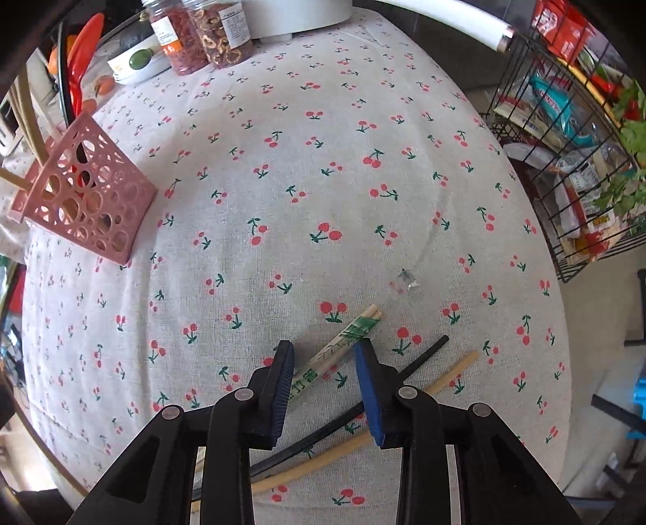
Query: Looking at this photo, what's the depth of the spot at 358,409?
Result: 4.5 in
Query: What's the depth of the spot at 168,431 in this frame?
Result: 2.1 in
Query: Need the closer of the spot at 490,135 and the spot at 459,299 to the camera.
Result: The spot at 459,299
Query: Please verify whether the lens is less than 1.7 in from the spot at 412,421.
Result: No
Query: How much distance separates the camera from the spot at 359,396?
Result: 4.7 in
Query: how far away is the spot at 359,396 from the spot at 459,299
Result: 3.0 in
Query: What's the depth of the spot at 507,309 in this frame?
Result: 4.8 in
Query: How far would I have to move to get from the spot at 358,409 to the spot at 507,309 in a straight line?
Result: 4.2 in
